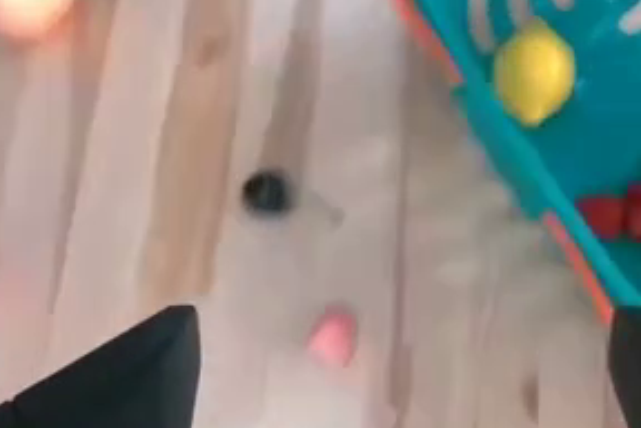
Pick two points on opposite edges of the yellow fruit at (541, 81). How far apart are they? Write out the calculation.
True size ≈ 4.3 cm
Opposite edges: (505, 45), (563, 103)
Size in pixels = sqrt((563 - 505)^2 + (103 - 45)^2) = 82 px
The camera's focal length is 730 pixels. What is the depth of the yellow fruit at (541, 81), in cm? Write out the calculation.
Depth = focal length * true size / size in pixels = 730 * 4.3 / 82 = 38.3 cm
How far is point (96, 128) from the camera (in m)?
0.427
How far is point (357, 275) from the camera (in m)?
0.391
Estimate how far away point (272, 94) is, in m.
0.425
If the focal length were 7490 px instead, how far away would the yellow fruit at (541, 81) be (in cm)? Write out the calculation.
Depth = focal length * true size / size in pixels = 7490 * 4.3 / 82 = 392.8 cm
